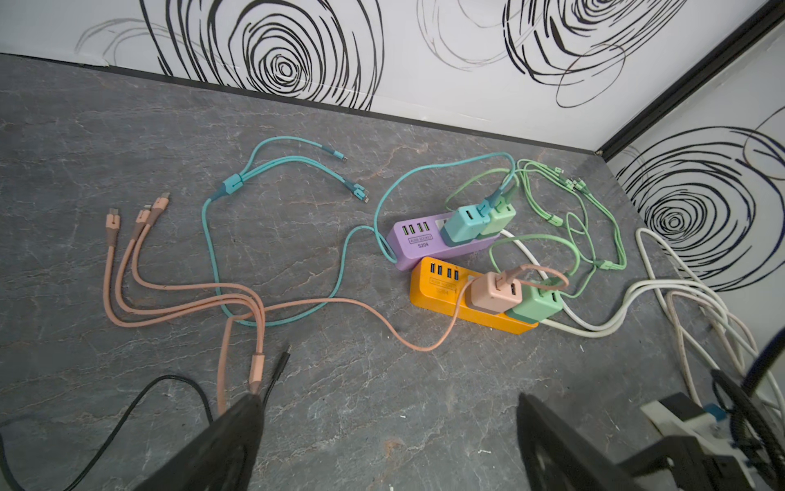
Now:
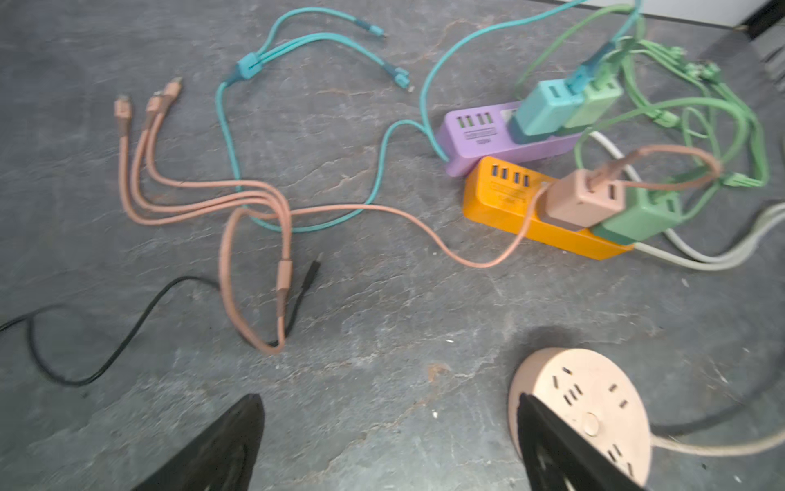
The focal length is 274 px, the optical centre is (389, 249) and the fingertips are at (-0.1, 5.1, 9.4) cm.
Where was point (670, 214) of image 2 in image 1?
[554, 303]
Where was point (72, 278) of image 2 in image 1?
[41, 386]
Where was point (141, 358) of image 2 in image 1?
[109, 464]
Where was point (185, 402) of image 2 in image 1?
out of view
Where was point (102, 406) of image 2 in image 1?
out of view
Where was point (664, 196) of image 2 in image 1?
[547, 291]
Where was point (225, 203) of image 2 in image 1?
[205, 305]
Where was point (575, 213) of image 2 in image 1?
[491, 304]
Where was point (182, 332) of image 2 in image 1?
[154, 432]
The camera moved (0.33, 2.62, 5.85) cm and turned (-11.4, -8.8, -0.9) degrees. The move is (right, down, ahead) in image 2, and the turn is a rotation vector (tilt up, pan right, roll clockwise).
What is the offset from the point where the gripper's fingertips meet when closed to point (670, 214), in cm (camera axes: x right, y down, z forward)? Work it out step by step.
In image 1: (554, 303)
Lens distortion: small
Corrected for the turn = (554, 303) rotated by (11.4, 8.8, 0.9) degrees = (613, 254)
Shift in x = 613 - 670 = -57 px
Pixels from centre = 613 - 389 = 224 px
Depth = (focal length * move right - pixels from centre * move ahead) / shift = (274 * 0.33 - 224 * 5.85) / (-57) = (90.42 - 1310.4) / (-57) = -1219.98 / (-57) = 21.4 cm
Right of the camera = (x - centre x) * depth / focal length = (670 - 389) * 21.4 / 274 = 21.9 cm
Down from the camera = (y - centre y) * depth / focal length = (214 - 249) * 21.4 / 274 = -2.7 cm
From the fingertips = (right, down, depth) - fingertips = (21.9, -2.7, 21.4) - (-0.1, 5.1, 9.4) = (22.0, -7.8, 12.0) cm
Would closing now pinch that exact spot? no
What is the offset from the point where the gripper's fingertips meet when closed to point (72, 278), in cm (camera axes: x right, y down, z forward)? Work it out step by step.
In image 1: (41, 386)
Lens distortion: small
Corrected for the turn = (41, 386) rotated by (11.4, 8.8, 0.9) degrees = (149, 305)
Shift in x = 149 - 72 = 77 px
Pixels from centre = 149 - 389 = -240 px
Depth = (focal length * move right - pixels from centre * move ahead) / shift = (274 * 0.33 - (-240) * 5.85) / 77 = (90.42 - (-1404)) / 77 = 1494.42 / 77 = 19.4 cm
Right of the camera: about -22.6 cm
Down from the camera: about 1.9 cm
From the fingertips = (right, down, depth) - fingertips = (-22.6, 1.9, 19.4) - (-0.1, 5.1, 9.4) = (-22.5, -3.2, 10.0) cm
Would closing now pinch that exact spot? no
